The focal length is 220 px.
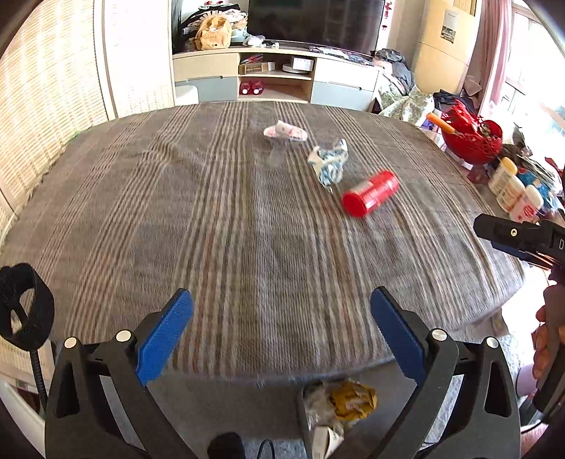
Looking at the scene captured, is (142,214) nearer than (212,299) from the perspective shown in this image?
No

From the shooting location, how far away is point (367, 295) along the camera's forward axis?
0.182 m

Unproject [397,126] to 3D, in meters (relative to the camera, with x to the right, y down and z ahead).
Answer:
(0.302, -0.271, 0.474)

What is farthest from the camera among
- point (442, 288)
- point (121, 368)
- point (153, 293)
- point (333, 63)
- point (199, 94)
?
point (199, 94)

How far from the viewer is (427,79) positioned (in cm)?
119.0

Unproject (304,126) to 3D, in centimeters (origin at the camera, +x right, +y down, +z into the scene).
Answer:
(4.2, -19.7, 38.7)

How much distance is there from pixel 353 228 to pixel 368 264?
4.6cm

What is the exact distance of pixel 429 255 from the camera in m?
0.216

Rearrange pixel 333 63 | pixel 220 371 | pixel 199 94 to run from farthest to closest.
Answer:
1. pixel 199 94
2. pixel 333 63
3. pixel 220 371

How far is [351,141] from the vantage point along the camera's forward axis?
14.52 inches

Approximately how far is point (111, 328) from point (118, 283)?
4.6 cm

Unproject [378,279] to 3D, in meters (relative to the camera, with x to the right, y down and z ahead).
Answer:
(0.092, 0.048, 0.194)

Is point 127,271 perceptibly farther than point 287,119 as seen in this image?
No

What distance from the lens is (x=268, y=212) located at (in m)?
0.235

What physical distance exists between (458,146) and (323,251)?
533 millimetres

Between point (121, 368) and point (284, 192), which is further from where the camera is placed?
point (284, 192)

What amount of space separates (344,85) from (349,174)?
1363mm

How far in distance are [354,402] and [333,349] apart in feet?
0.172

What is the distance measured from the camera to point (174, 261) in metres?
0.186

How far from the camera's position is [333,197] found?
0.261 meters

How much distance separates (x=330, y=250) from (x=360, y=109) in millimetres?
1589

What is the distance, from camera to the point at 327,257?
0.205 metres

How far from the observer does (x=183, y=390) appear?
0.121 meters
